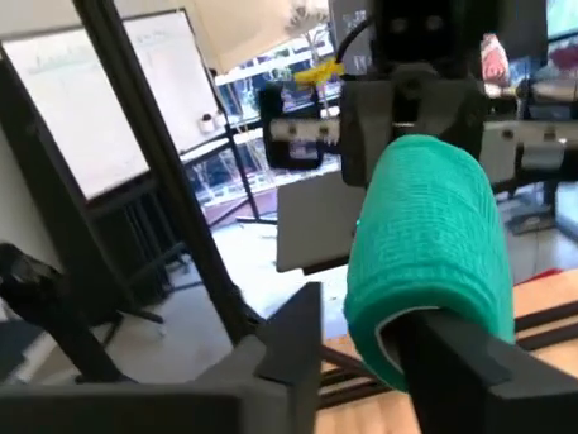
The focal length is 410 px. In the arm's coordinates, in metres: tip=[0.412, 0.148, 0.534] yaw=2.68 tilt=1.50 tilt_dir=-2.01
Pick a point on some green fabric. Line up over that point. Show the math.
Green fabric: pixel (430, 261)
Where the gripper would land: (362, 297)
Offset right in the image ≈ 0.017 m
Offset up in the image ≈ -0.017 m, after correcting for the viewing angle (in raw pixels, the point is above the landing spot)
Image right, in the arm's axes = (cos(yaw), sin(yaw)) = (cos(2.68), sin(2.68)) = (-0.895, 0.445)
Image up, in the arm's axes = (-sin(yaw), cos(yaw)) = (-0.445, -0.895)
Move = offset right * image right + offset up * image up = 0.017 * (-0.895, 0.445) + (-0.017) * (-0.445, -0.895) = (-0.008, 0.023) m
New position = tip + move = (0.412, 0.148) + (-0.008, 0.023) = (0.404, 0.171) m
Distance to move = sqrt((-0.008)^2 + 0.023^2) = 0.024 m
Lined up already (within 0.02 m)? 0.024 >= 0.02, so no
